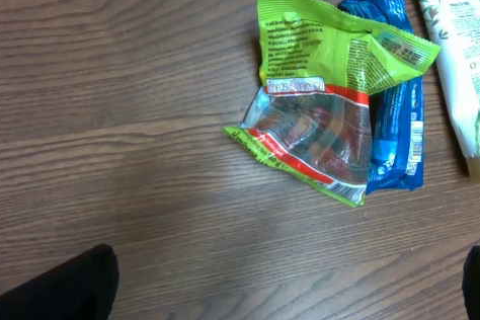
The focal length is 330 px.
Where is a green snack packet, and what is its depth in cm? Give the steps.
Location: (337, 56)
Edges: (278, 168), (351, 15)
Size in pixels = √((351 - 278)² + (168 - 15)²) = 170 px
Real size ≈ 12.8 cm
Distance from the camera = focal length × real size / size in pixels = 330 × 12.8 / 170 = 24.8 cm
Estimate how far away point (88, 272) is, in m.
0.081
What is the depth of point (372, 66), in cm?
24.8
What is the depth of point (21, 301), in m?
0.063
